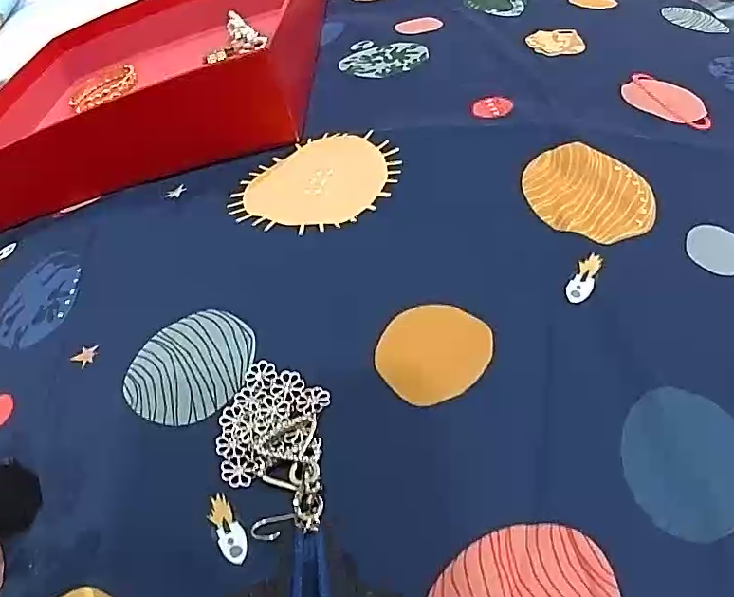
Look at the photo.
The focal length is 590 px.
<question>Depth to the surface at x=462, y=220, please. Answer in inches. Roughly is fine. Reply in plain English.</question>
<answer>In camera coordinates, the surface at x=462, y=220 has a depth of 8 inches.</answer>
<question>How far away from the viewer does the surface at x=331, y=406 sit? Answer in inches. Roughly is fine. Reply in plain English.</question>
<answer>Looking through the camera, the surface at x=331, y=406 is about 6 inches away.</answer>
<question>How far does the camera sit from the surface at x=415, y=114? Answer in inches. Roughly is fine. Reply in plain English.</question>
<answer>The estimated depth of the surface at x=415, y=114 from the camera is 10 inches.</answer>
<question>how far between the surface at x=253, y=425 and the surface at x=415, y=114
Answer in inches. Roughly is fine. Reply in plain English.</question>
<answer>The surface at x=253, y=425 and the surface at x=415, y=114 are 7 inches apart.</answer>
<question>Estimate depth: the surface at x=417, y=545. Answer in inches. Roughly is fine. Reply in plain English.</question>
<answer>The distance from the camera to the surface at x=417, y=545 is 5 inches.</answer>
<question>The surface at x=253, y=425 and the surface at x=567, y=196: which of them is farther from the lens? Reply in plain English.</question>
<answer>Comparing how far the surface at x=253, y=425 and the surface at x=567, y=196 are from the camera, the farther is the surface at x=567, y=196.</answer>
<question>Find the depth of the surface at x=466, y=392. Answer in inches. Roughly is fine. Reply in plain English.</question>
<answer>The camera sees the surface at x=466, y=392 at a depth of 6 inches.</answer>
